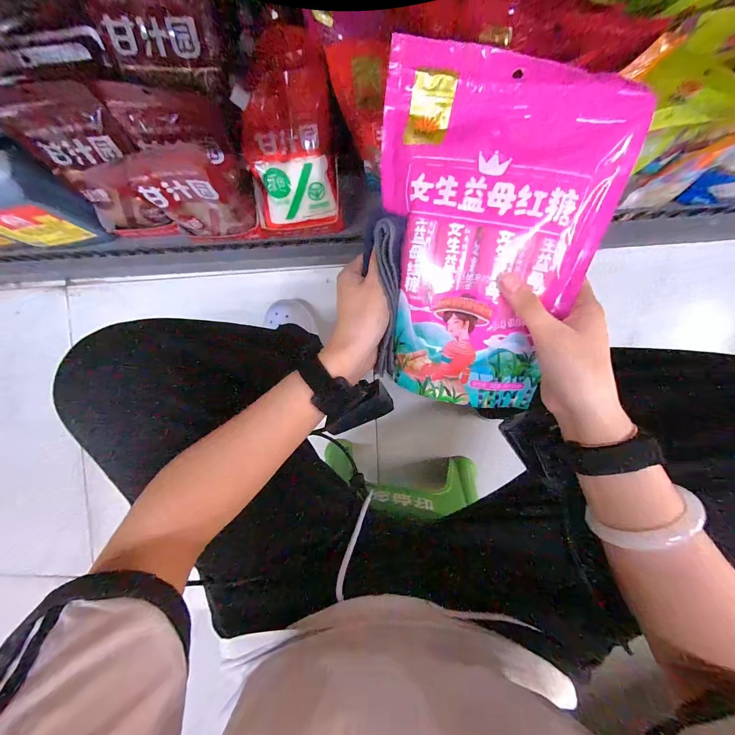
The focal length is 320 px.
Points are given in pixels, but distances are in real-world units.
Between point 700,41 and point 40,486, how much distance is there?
183.7cm

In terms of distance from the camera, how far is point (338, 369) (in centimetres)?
26.6

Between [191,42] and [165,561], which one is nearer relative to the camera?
[165,561]

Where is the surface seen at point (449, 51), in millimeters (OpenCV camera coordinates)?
(59, -228, 228)

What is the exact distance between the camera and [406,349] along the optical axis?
289mm

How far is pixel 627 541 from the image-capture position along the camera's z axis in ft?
0.79

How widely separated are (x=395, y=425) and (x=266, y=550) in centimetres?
45.1

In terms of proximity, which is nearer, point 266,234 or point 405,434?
point 266,234

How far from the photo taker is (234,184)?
18.66 inches

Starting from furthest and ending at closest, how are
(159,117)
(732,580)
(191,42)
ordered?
(159,117) → (191,42) → (732,580)

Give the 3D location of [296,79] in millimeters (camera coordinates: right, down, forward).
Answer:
(-91, -370, 408)

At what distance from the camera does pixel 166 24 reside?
1.197ft

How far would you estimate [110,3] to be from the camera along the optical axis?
35.6cm

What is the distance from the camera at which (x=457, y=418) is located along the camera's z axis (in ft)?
2.44

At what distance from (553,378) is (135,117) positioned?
0.58m

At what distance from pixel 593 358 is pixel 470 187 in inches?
6.09

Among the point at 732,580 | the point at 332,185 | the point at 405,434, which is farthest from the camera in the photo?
the point at 405,434

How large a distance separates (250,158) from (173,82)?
11.1 cm

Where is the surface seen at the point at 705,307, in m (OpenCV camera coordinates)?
(0.744, -0.133, 0.698)

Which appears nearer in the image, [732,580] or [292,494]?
[732,580]

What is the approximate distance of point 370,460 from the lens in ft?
2.57

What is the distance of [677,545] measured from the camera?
0.739 feet

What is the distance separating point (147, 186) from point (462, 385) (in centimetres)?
49.0
